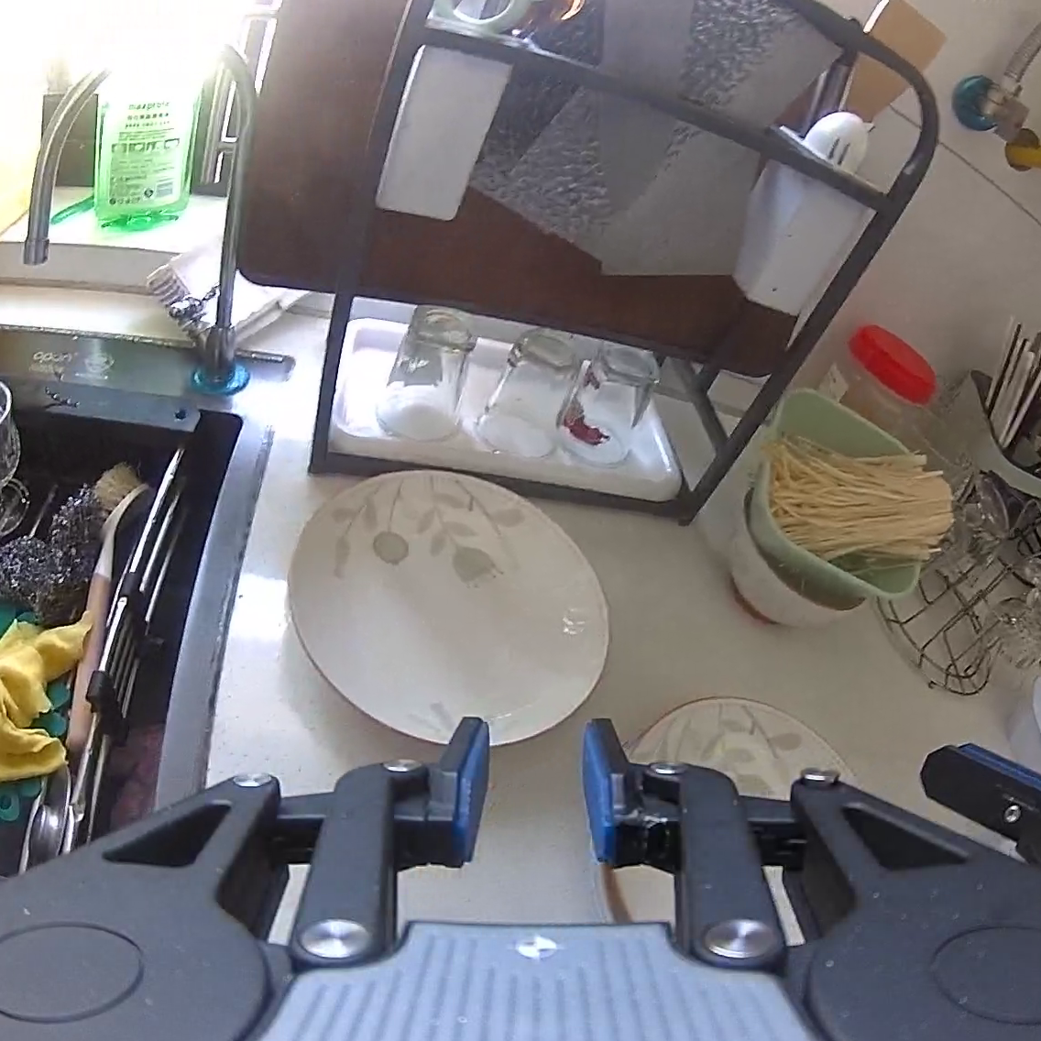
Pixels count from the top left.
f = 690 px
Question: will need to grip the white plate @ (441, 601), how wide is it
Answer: around 18.7cm

